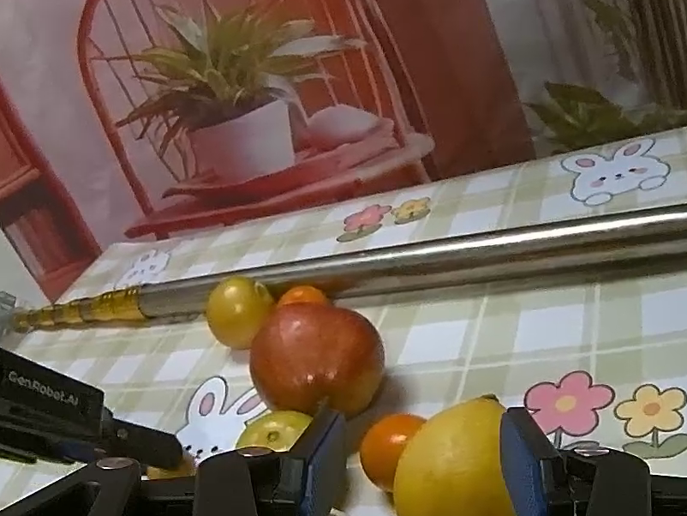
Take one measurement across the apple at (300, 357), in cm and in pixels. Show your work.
Real size ≈ 6.7 cm
Edges: (250, 354), (383, 363)
Size in the image = √((383 - 250)² + (363 - 354)²) = 133 px
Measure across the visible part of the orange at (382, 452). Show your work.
Real size ≈ 3.2 cm
Edges: (369, 479), (402, 413)
Size in the image = √((402 - 369)² + (479 - 413)²) = 74 px
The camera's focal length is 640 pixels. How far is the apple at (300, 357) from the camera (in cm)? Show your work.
Depth = focal length × real size / size in the image = 640 × 6.7 / 133 = 32.2 cm
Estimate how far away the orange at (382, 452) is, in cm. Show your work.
Depth = focal length × real size / size in the image = 640 × 3.2 / 74 = 27.7 cm
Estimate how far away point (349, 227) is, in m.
0.518
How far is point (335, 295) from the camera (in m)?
0.418
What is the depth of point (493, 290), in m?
0.372
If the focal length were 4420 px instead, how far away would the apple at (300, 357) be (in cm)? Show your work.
Depth = focal length × real size / size in the image = 4420 × 6.7 / 133 = 222.7 cm
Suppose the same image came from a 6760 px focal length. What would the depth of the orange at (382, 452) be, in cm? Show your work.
Depth = focal length × real size / size in the image = 6760 × 3.2 / 74 = 292.3 cm
